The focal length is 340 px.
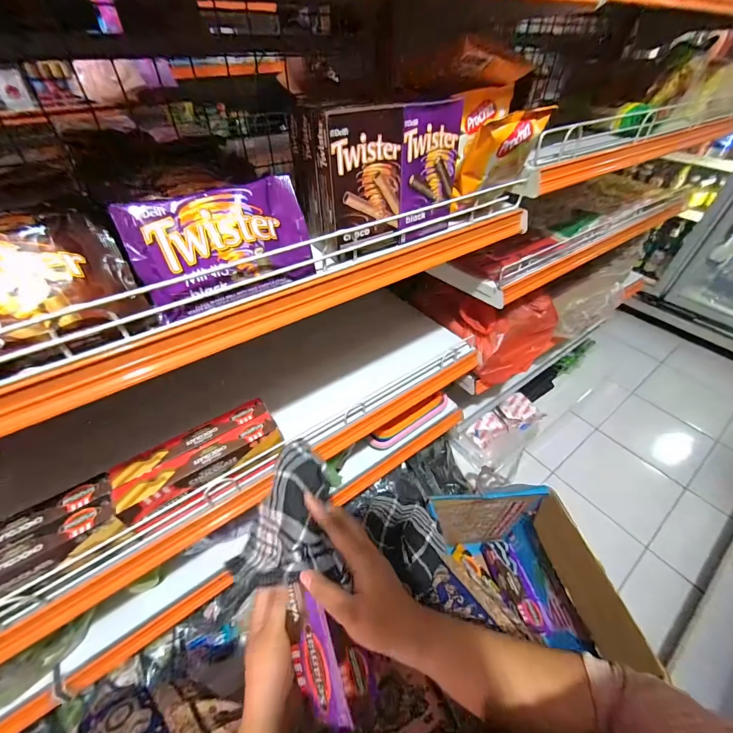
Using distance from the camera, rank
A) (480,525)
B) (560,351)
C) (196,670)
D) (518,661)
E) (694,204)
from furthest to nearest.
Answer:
1. (694,204)
2. (560,351)
3. (480,525)
4. (196,670)
5. (518,661)

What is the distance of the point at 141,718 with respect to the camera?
1.274 ft

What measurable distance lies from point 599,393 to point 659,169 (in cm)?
110.4

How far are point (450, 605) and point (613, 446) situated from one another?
111.0 cm

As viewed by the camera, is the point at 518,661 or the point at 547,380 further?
the point at 547,380

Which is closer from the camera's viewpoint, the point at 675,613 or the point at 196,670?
the point at 196,670

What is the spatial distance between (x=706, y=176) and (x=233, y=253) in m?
2.049

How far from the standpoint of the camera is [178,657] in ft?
2.287

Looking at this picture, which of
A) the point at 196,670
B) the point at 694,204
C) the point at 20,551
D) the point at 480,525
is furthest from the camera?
the point at 694,204

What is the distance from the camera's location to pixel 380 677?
0.398 m

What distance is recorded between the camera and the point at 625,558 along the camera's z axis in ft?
3.293

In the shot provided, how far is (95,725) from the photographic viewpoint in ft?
1.245

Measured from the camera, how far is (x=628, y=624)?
1.938 feet

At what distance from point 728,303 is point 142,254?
2149 millimetres

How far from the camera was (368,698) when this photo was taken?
15.24 inches

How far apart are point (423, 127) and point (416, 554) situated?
526mm

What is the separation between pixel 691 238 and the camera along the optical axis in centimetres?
146.1

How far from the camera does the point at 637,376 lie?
4.894 feet

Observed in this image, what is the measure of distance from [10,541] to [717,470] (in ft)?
5.680

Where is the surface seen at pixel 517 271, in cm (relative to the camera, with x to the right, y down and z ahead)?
(28.7, -18.1, 64.2)

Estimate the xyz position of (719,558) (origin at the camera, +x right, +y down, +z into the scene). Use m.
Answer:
(0.924, 0.503, 0.883)

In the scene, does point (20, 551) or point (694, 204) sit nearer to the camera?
point (20, 551)

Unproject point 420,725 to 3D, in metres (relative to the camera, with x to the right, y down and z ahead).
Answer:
(0.056, 0.375, 0.353)
